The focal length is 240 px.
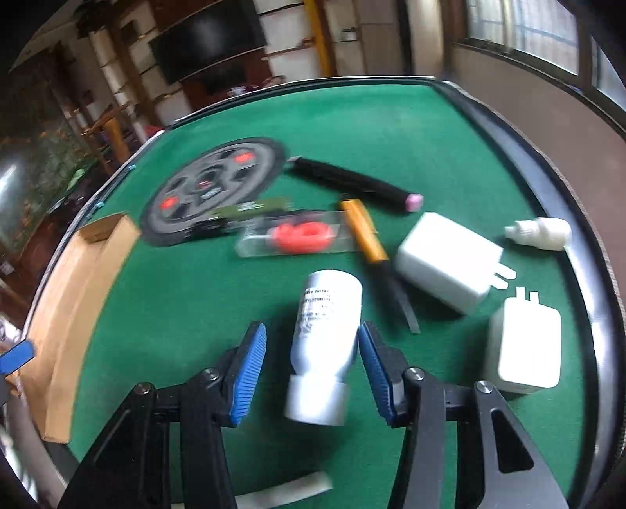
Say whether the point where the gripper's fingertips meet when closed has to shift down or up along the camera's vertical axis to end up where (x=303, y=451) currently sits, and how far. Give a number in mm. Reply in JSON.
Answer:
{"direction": "down", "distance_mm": 66}

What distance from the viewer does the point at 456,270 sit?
0.381ft

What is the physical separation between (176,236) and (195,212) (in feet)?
0.121

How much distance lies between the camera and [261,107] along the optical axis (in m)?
0.463

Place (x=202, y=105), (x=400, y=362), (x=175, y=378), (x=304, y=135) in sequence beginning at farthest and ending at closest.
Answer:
1. (x=202, y=105)
2. (x=304, y=135)
3. (x=175, y=378)
4. (x=400, y=362)

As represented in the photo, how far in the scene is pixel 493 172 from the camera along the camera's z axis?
19.9 cm

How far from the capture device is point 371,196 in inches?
8.06

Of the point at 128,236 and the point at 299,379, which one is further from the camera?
the point at 128,236

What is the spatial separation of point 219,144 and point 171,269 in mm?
273

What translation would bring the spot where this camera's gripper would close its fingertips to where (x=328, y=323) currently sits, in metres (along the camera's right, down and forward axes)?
(0.007, -0.007, -0.013)

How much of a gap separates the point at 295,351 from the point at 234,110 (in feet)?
2.088

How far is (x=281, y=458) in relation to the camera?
101 mm

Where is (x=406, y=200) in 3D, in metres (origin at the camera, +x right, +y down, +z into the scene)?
(0.075, -0.050, 0.176)

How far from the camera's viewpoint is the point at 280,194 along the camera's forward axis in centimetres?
23.3

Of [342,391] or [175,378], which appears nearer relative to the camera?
[342,391]

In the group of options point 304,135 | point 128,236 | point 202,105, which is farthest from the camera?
point 202,105

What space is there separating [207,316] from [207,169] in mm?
243

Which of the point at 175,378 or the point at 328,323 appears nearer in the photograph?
the point at 328,323

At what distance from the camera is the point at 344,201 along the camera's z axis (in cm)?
18.8

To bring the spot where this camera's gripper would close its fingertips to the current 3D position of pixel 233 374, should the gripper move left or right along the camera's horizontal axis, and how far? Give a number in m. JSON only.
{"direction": "left", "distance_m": 0.028}

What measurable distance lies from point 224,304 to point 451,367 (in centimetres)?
15.9

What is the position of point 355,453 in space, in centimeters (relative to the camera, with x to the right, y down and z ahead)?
(2.3, 10.0, 9.7)

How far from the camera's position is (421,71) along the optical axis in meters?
1.272

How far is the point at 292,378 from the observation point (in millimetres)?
103

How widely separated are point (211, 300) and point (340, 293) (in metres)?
0.105

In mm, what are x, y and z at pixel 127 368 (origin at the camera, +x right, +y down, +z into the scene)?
(-160, 91, 149)

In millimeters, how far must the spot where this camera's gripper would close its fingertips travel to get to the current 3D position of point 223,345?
67
